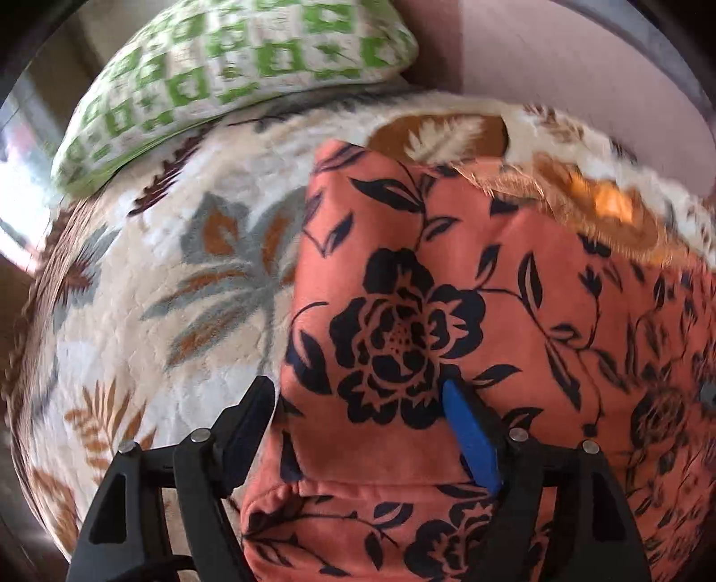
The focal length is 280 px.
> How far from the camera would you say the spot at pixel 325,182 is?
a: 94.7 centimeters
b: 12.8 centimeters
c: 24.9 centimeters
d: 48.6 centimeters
b
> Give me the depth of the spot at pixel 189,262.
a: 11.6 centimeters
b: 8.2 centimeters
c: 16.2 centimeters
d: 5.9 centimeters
c
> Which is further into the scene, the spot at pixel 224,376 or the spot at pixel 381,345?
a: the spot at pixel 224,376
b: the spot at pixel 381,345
a
